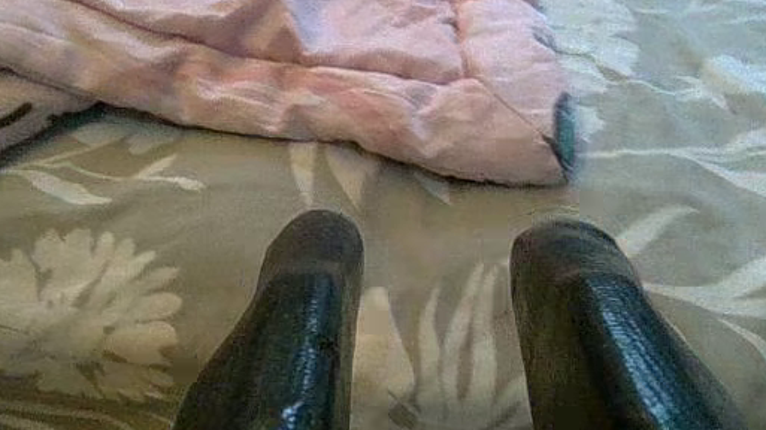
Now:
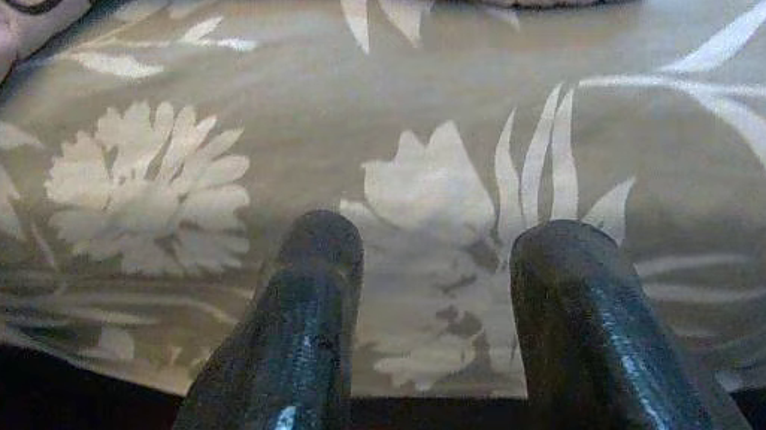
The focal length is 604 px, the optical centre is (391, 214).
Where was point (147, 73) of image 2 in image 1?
[94, 202]
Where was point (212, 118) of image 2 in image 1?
[151, 253]
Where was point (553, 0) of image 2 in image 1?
[484, 178]
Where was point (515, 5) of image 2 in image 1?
[450, 177]
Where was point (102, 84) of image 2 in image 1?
[47, 206]
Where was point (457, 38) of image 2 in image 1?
[395, 203]
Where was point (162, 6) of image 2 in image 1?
[121, 137]
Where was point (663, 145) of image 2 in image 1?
hidden
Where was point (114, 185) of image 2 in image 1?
[41, 308]
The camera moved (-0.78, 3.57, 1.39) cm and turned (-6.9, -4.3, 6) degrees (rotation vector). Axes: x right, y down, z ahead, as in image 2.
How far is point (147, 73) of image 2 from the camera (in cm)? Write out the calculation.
Match in image 1: (94, 202)
Lens distortion: small
Without the rotation = (94, 202) rotated by (6.9, 4.3, -6) degrees = (143, 159)
Parallax in y = 159 − 73 = 86 px
Pixels from centre = 159 − 214 = -55 px
Depth = (focal length × move down − pixels from centre × move ahead) ÷ parallax = (604 × 3.57 − (-55) × 1.39) ÷ 86 = (2156.28 − (-76.45)) ÷ 86 = 2232.73 ÷ 86 = 26.0 cm
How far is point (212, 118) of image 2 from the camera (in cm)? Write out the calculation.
Match in image 1: (151, 253)
Lens distortion: small
Without the rotation = (151, 253) rotated by (6.9, 4.3, -6) degrees = (204, 202)
Parallax in y = 202 − 118 = 84 px
Pixels from centre = 202 − 214 = -12 px
Depth = (focal length × move down − pixels from centre × move ahead) ÷ parallax = (604 × 3.57 − (-12) × 1.39) ÷ 84 = (2156.28 − (-16.68)) ÷ 84 = 2172.96 ÷ 84 = 25.9 cm
